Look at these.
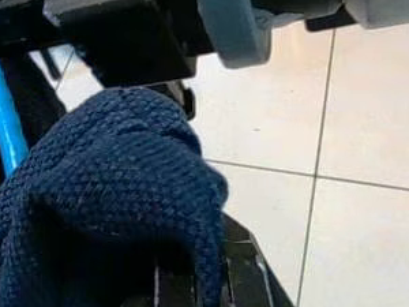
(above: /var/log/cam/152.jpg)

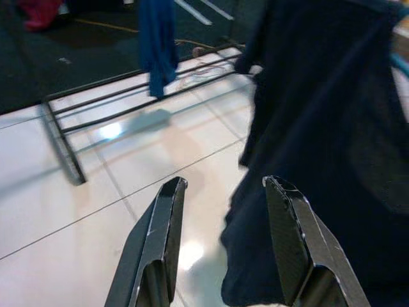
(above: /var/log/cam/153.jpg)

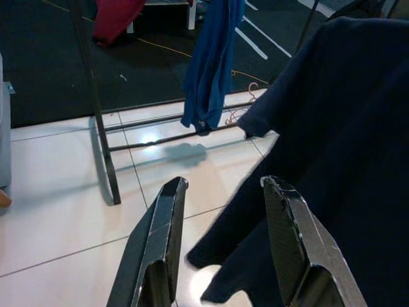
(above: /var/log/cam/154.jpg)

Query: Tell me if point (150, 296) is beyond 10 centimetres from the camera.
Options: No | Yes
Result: No
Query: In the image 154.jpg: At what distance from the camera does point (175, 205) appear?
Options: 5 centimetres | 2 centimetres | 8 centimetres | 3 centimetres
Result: 8 centimetres
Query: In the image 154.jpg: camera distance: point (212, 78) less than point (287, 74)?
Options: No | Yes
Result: No
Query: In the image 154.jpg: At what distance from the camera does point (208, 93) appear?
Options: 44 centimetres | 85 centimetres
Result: 85 centimetres
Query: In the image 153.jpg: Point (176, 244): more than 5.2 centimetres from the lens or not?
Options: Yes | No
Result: Yes
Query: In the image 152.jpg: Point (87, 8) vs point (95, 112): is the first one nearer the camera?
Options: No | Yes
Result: No
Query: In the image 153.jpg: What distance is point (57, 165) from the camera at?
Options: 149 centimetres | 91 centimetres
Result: 91 centimetres
